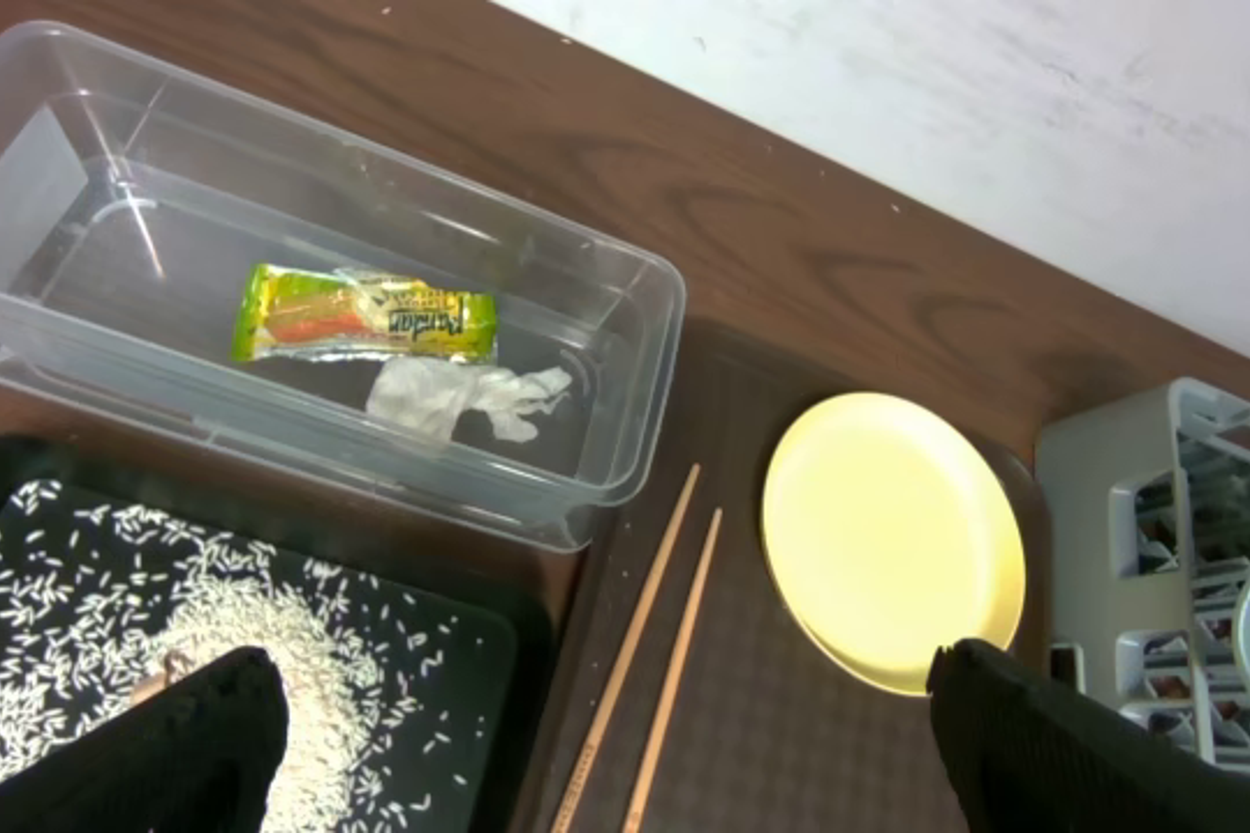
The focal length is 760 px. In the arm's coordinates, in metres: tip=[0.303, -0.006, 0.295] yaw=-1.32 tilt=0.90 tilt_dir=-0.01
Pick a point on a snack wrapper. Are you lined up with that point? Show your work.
Snack wrapper: at (353, 313)
Where the gripper would land if it went straight down: (402, 718)
Error right in the picture ≈ -0.050 m
Error up in the picture ≈ 0.205 m
Picture right, in the arm's axes = (cos(yaw), sin(yaw)) = (cos(-1.32), sin(-1.32)) = (0.248, -0.969)
Picture up, in the arm's axes = (-sin(yaw), cos(yaw)) = (0.969, 0.248)
Move = error right × picture right + error up × picture up = -0.050 × (0.248, -0.969) + 0.205 × (0.969, 0.248) = (0.186, 0.099) m
Target = tip + move = (0.303, -0.006) + (0.186, 0.099) = (0.489, 0.093) m
Distance to move = √(0.186² + 0.099²) = 0.211 m
Lined up (within 0.02 m)? 0.211 ≥ 0.02, so no
